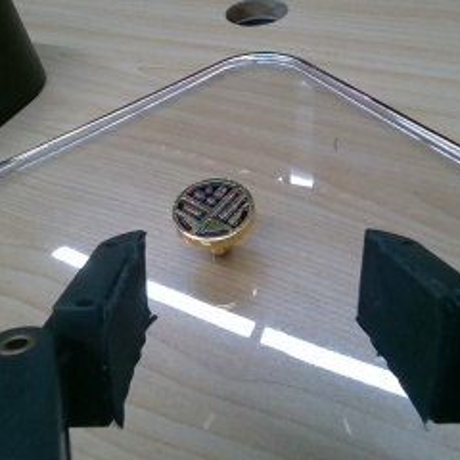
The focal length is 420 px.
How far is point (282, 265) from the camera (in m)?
0.178
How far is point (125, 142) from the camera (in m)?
0.244
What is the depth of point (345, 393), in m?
0.142
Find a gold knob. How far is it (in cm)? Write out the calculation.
Pixel: (213, 209)
Endpoints: (187, 240), (241, 185)
Apparent size = √((241 − 187)² + (240 − 185)²) = 77 px
Real size ≈ 3.2 cm
Distance from the camera = focal length × real size / apparent size = 420 × 3.2 / 77 = 17.5 cm
